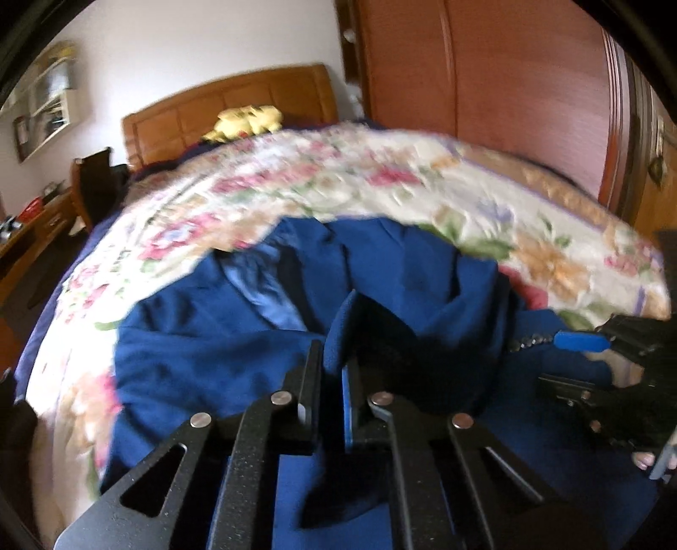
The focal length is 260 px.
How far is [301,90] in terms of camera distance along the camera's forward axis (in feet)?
4.390

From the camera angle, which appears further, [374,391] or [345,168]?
[345,168]

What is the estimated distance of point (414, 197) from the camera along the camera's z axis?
0.459 metres

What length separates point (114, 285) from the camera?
1.203 feet

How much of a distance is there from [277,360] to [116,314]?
0.307 m

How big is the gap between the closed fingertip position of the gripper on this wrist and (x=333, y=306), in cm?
13.3

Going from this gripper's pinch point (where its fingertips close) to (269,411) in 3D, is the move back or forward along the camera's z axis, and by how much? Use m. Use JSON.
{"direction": "back", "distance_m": 0.064}

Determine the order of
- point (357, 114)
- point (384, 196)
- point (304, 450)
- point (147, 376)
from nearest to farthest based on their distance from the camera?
1. point (304, 450)
2. point (147, 376)
3. point (384, 196)
4. point (357, 114)

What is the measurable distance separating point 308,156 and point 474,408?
899 millimetres

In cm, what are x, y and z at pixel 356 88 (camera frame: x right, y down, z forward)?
(17.6, -142.0, 149.0)

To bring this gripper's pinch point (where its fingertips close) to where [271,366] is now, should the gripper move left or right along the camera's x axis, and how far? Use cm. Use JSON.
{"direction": "left", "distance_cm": 5.1}

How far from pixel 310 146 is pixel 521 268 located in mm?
980

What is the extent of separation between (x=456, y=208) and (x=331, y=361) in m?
0.418

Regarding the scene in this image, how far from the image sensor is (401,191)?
489 mm

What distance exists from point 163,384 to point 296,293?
0.165 m

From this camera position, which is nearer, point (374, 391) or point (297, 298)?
point (374, 391)

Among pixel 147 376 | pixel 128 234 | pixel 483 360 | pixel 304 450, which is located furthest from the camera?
pixel 128 234

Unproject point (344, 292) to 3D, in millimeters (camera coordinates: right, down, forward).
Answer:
(13, 8, 277)

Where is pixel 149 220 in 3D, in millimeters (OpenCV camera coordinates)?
(-522, -184, 599)

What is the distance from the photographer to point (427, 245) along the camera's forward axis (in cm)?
27.7

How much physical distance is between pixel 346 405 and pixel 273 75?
182.9 cm

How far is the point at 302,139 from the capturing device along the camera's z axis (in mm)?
1129

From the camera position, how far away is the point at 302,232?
1.157 ft

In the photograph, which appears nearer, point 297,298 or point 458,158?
point 297,298

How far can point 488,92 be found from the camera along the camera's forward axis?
58.9 centimetres

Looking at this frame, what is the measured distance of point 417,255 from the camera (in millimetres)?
269

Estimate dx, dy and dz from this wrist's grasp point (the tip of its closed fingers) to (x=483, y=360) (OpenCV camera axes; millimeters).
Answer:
(109, 20, 29)
